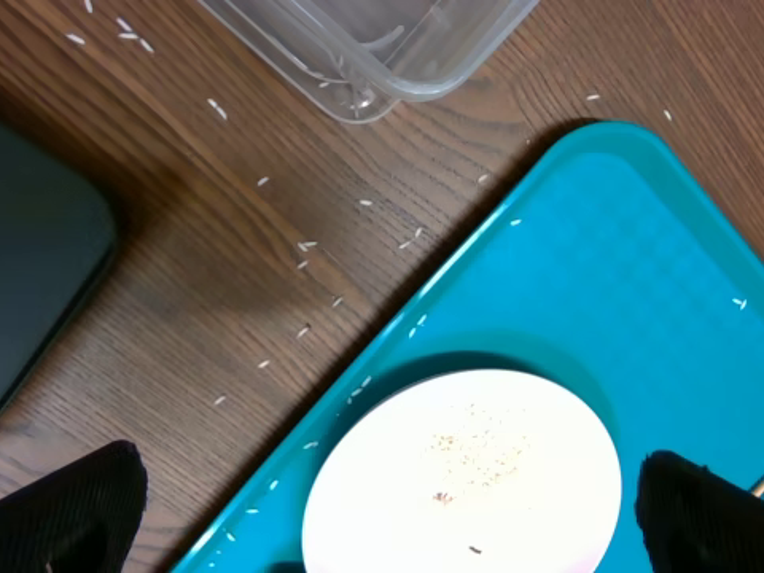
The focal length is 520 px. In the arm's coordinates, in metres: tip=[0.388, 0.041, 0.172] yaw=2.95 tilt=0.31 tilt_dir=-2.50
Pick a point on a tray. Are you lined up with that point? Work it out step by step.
Tray: at (605, 292)
Where the gripper would land: (317, 277)
Error right in the picture ≈ 0.164 m
Error up in the picture ≈ -0.014 m
Picture right, in the arm's axes = (cos(yaw), sin(yaw)) = (cos(2.95), sin(2.95)) = (-0.982, 0.190)
Picture up, in the arm's axes = (-sin(yaw), cos(yaw)) = (-0.190, -0.982)
Move = error right · picture right + error up · picture up = 0.164 · (-0.982, 0.190) + (-0.014) · (-0.190, -0.982) = (-0.158, 0.045) m
Goal = tip + move = (0.388, 0.041) + (-0.158, 0.045) = (0.230, 0.086) m
Length of the move = √((-0.158)² + 0.045²) = 0.164 m
Lined up (within 0.02 m)? 0.164 ≥ 0.02, so no
